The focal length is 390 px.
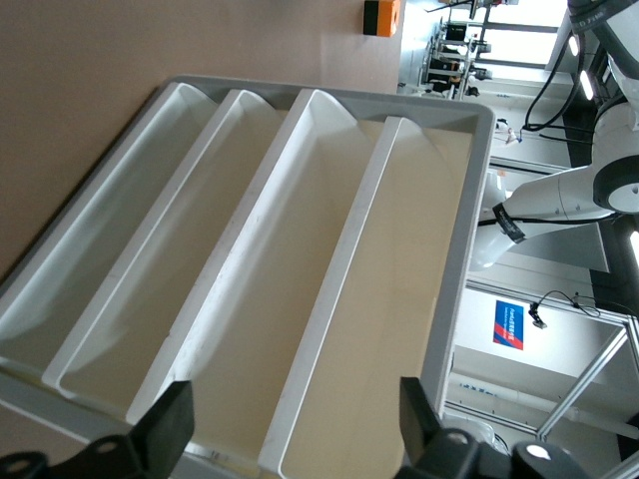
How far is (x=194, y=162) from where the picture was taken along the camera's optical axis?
0.284 metres

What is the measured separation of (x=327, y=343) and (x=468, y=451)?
122mm

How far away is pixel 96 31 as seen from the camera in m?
0.282

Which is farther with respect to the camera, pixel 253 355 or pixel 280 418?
pixel 253 355

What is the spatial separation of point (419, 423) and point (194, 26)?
1.316 feet

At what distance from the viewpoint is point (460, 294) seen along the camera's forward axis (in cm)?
20.4

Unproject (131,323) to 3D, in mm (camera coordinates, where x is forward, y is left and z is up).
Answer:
(248, 123, -51)

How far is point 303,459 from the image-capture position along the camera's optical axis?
19.4cm

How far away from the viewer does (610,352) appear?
67.75 inches

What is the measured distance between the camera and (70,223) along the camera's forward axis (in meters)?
0.278

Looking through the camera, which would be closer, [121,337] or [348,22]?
[121,337]

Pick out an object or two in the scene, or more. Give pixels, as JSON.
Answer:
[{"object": "drawer", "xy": [395, 299]}]

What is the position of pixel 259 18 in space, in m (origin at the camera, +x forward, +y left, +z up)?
(0.475, 0.079, 0.279)

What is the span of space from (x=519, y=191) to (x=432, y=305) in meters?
0.590

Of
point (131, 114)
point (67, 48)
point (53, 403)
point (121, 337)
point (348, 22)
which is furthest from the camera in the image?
point (348, 22)

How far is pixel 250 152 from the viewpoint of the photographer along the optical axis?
1.027ft

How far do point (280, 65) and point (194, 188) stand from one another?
0.343 meters

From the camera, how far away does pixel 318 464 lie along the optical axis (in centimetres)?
19.9
